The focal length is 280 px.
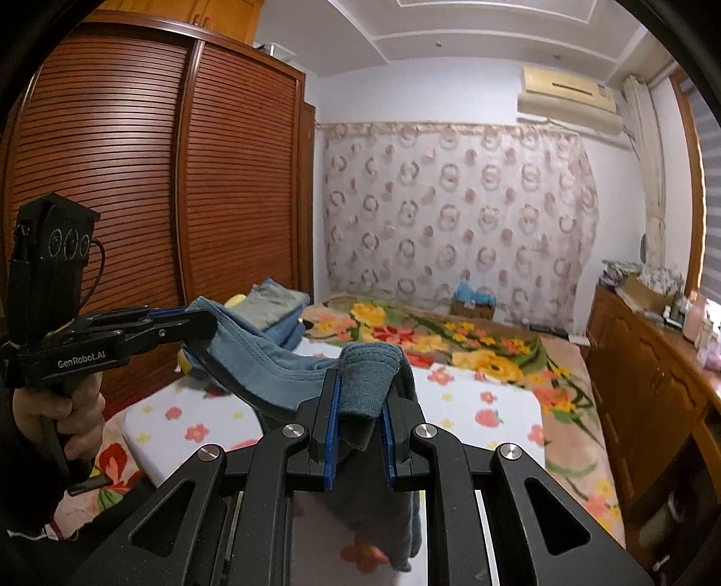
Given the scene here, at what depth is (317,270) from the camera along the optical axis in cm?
252.3

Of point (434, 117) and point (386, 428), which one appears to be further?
point (434, 117)

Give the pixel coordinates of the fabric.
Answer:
[270, 369]

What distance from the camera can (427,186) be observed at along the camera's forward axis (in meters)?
1.983

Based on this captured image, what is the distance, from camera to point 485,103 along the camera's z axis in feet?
5.129

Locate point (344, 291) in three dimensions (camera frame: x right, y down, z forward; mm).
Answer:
(-125, -176, 2581)

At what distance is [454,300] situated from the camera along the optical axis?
6.678 ft

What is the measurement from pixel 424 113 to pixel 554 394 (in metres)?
2.125

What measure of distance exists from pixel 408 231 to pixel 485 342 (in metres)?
1.217

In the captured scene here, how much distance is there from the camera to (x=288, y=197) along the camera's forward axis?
130.2 centimetres

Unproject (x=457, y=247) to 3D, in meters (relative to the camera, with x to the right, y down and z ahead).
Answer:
(0.759, -0.488, 2.044)

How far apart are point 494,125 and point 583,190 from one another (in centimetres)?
83.9

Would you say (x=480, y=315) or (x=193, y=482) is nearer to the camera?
(x=193, y=482)

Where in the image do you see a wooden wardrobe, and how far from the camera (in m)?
(134,180), 0.584 m

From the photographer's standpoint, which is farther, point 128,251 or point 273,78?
point 273,78

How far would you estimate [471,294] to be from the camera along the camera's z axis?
1987mm

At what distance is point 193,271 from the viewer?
87.6 centimetres

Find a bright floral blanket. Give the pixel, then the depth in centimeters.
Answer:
[473, 342], 125.5 centimeters

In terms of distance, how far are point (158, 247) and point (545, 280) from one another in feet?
7.628

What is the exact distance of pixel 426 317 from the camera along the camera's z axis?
1.511m
